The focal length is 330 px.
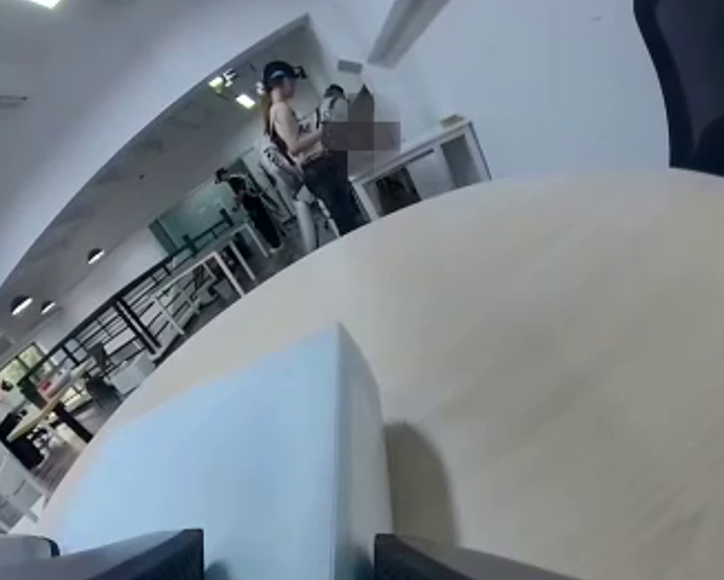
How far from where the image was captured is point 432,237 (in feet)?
1.68

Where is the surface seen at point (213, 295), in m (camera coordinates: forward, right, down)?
(4.929, -2.298, 0.017)

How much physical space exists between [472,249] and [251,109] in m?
5.69

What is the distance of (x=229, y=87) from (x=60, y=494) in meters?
5.82

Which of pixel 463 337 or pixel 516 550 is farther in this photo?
pixel 463 337

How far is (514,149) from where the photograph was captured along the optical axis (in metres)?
1.73

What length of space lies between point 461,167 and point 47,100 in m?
3.95

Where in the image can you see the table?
(654, 375)

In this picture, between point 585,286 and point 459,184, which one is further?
point 459,184

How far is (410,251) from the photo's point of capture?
20.01 inches

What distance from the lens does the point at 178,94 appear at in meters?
2.69

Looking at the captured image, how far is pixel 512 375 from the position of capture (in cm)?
21.3

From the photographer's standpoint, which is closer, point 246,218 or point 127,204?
point 127,204

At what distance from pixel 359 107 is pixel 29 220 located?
3.90 metres

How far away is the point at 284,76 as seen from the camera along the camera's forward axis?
1932mm

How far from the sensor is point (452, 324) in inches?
11.69

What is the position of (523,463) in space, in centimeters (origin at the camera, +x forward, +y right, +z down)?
(15.4, 8.8, 8.4)

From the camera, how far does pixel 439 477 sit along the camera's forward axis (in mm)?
168
